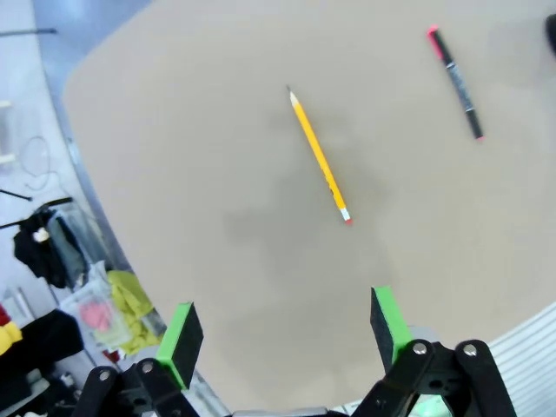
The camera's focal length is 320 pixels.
Query: Estimate depth: the spot at <193, 214>.
Result: 0.365 m
Query: Straight-line distance, the spot at <419, 129> to the spot at <134, 183>?
Result: 0.344 m
Query: How far off is the spot at <473, 268> from whoever took this picture?
Result: 0.324 m
